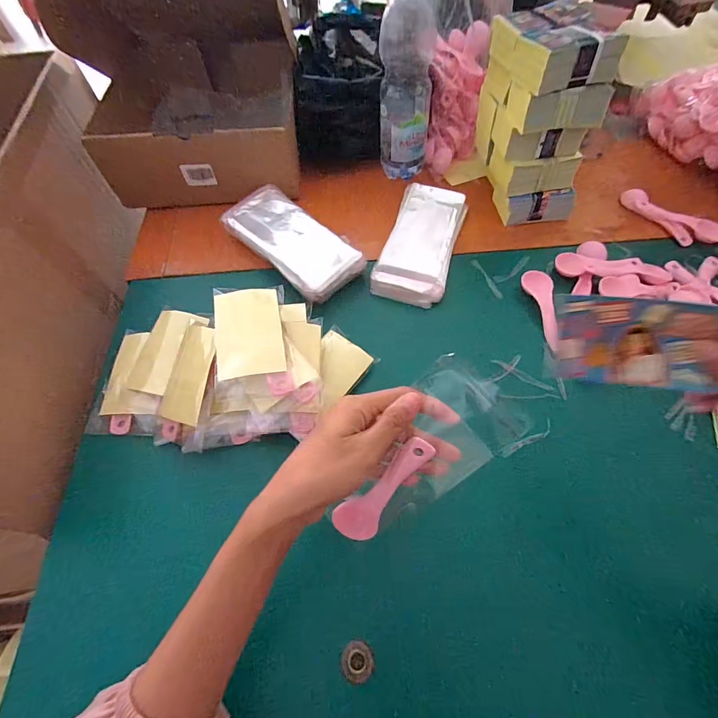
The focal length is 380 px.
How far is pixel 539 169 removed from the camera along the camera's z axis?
476 mm

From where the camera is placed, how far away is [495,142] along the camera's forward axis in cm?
49.2

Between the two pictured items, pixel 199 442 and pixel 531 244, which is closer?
pixel 199 442

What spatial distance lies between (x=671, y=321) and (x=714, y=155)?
1.691 feet

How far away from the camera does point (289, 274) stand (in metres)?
0.442

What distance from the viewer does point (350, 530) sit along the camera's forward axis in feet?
0.985

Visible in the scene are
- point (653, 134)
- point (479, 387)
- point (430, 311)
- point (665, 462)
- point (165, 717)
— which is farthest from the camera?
point (653, 134)

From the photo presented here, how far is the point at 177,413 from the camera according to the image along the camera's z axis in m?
0.369

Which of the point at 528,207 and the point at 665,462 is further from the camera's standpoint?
the point at 528,207

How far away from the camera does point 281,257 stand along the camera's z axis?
17.64 inches

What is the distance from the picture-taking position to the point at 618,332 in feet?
0.796

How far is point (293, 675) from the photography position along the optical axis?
0.359 meters

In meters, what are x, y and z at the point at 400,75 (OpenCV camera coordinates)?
(0.050, -0.343, 0.453)

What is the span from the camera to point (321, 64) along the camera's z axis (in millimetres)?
553

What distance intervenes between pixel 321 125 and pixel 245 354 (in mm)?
383

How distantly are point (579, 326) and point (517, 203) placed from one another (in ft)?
1.029

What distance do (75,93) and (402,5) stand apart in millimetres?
440

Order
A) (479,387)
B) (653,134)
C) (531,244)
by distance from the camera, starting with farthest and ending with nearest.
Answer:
(653,134)
(531,244)
(479,387)

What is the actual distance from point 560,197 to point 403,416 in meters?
0.434

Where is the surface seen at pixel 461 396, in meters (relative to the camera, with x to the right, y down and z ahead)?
(0.113, 0.041, 0.417)

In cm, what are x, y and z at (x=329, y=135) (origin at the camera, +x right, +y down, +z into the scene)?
(-4.3, -32.4, 54.7)

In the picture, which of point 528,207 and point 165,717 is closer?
point 165,717

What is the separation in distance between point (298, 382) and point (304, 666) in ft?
0.879
